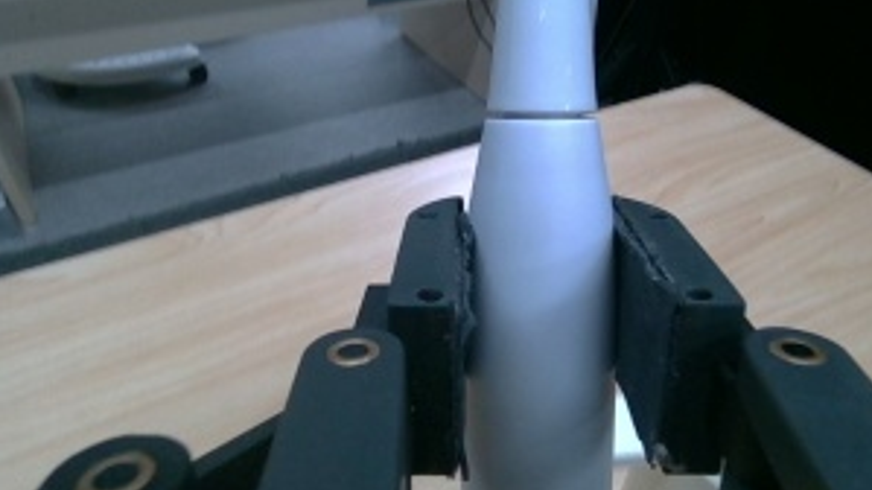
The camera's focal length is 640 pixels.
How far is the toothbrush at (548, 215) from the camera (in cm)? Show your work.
Real size ≈ 2.1 cm
Edges: (470, 215), (610, 215)
Apparent size = 610 - 470 = 140 px
Depth = focal length × real size / apparent size = 640 × 2.1 / 140 = 9.6 cm
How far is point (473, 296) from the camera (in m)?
0.097
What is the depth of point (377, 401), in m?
0.063
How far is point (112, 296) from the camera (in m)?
0.374
